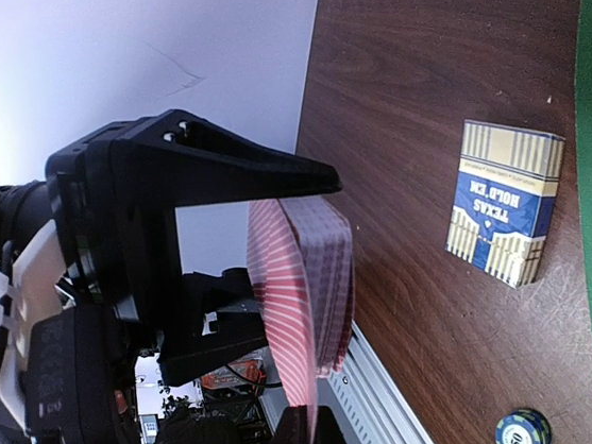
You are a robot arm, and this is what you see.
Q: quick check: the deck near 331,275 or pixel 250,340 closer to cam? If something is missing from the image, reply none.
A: the deck near 331,275
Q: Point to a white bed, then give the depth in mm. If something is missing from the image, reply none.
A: none
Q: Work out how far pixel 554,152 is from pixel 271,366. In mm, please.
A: 713mm
